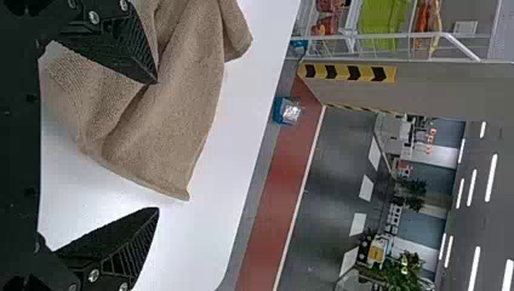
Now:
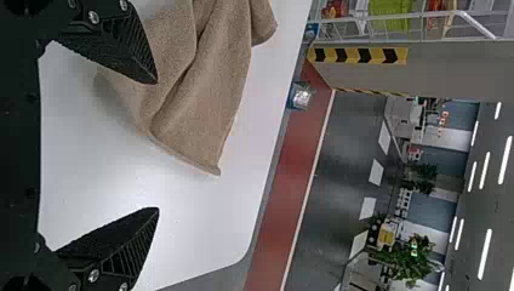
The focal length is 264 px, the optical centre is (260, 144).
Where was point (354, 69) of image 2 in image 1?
[344, 86]
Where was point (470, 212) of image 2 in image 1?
[459, 229]
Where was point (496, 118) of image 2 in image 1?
[481, 136]
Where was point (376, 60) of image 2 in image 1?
[365, 77]
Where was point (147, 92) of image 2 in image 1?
[95, 110]
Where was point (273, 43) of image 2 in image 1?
[251, 57]
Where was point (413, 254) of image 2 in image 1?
[404, 271]
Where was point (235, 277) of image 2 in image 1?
out of view
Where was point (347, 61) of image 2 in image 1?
[337, 78]
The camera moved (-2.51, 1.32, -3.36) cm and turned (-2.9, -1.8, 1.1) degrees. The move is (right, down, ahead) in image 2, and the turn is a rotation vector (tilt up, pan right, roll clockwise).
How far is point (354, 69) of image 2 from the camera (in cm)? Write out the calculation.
Match in image 1: (344, 86)
Lens distortion: small
Corrected for the turn = (344, 86) rotated by (2.9, 1.8, -1.1) degrees = (353, 69)
Shift in x = 353 - 354 = -1 px, too small to triangulate
Depth by eye ≈ 231.4 cm
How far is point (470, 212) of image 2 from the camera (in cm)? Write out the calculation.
Match in image 1: (459, 229)
Lens distortion: small
Corrected for the turn = (459, 229) rotated by (2.9, 1.8, -1.1) degrees = (471, 212)
Shift in x = 471 - 470 = 1 px, too small to triangulate
Depth by eye ≈ 881.4 cm
